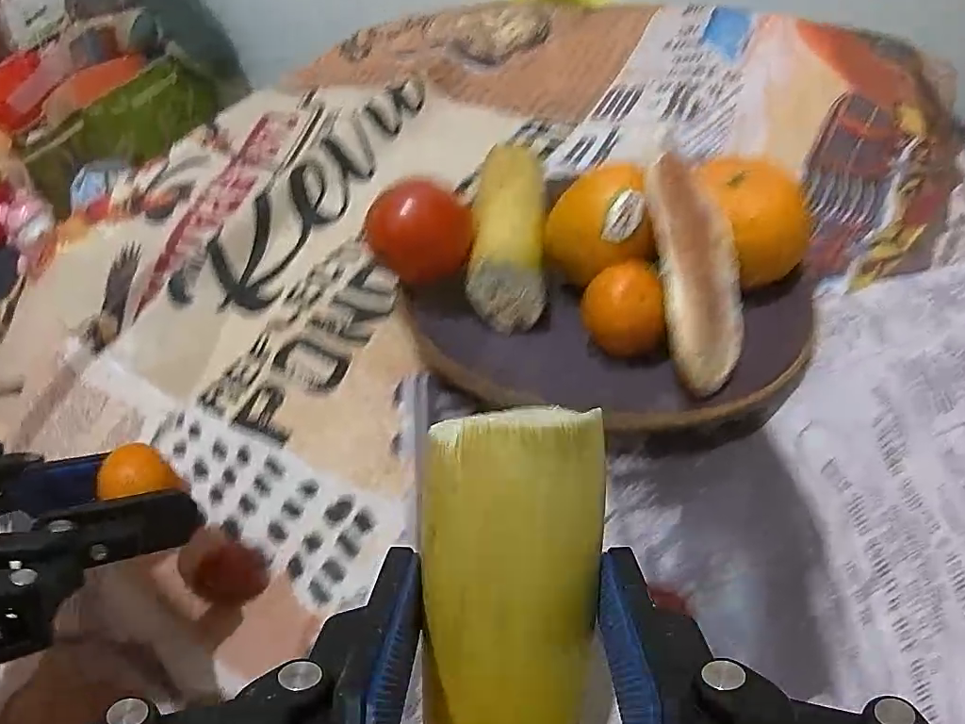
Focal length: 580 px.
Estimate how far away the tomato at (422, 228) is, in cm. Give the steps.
Actual span ≈ 4.3 cm
Edge pixels: (389, 269), (453, 192)
Apparent span = √((453 − 389)² + (269 − 192)²) = 100 px
Depth = focal length × actual span ÷ apparent span = 580 × 4.3 ÷ 100 = 24.9 cm
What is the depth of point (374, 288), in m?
0.294
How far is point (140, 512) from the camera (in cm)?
14.5
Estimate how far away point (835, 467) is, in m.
0.195
